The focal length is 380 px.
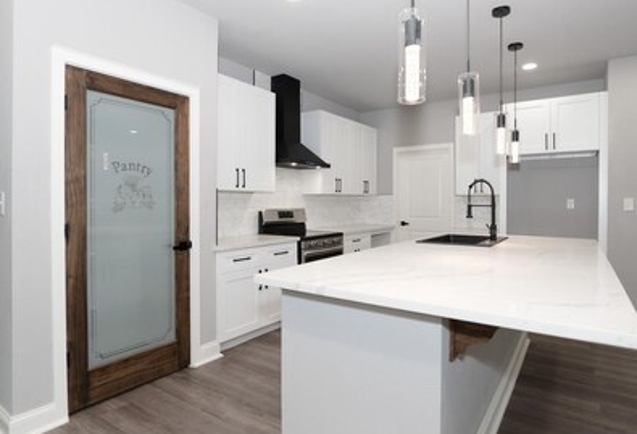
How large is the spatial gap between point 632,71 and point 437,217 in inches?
104

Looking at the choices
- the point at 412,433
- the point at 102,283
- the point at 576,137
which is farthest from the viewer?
the point at 576,137

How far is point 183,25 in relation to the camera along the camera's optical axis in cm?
282

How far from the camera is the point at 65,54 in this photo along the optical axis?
2268mm

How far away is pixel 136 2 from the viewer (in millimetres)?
2563

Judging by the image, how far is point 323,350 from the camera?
1636mm

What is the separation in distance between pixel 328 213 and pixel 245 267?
7.14ft

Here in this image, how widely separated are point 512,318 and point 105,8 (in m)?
2.77

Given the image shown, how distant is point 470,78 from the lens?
74.0 inches

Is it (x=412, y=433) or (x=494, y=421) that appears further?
(x=494, y=421)

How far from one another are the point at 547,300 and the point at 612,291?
33 centimetres

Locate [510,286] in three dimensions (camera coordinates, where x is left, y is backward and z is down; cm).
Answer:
(-71, -133, 25)

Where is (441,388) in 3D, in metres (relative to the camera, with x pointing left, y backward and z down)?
(-0.44, -1.31, 0.60)

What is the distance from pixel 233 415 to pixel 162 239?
49.9 inches

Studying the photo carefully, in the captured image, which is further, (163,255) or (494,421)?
(163,255)

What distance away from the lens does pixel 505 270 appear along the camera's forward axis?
1.64 meters

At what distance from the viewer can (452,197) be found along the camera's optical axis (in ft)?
16.3

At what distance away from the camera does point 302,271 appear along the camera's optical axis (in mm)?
1649

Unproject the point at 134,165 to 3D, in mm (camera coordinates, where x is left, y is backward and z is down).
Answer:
(1183, -2645, -348)

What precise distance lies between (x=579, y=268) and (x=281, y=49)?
3077 mm

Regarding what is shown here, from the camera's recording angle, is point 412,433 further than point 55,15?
No

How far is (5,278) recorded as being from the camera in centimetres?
223

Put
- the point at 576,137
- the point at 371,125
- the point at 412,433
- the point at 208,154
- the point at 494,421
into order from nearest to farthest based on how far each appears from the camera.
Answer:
the point at 412,433, the point at 494,421, the point at 208,154, the point at 576,137, the point at 371,125
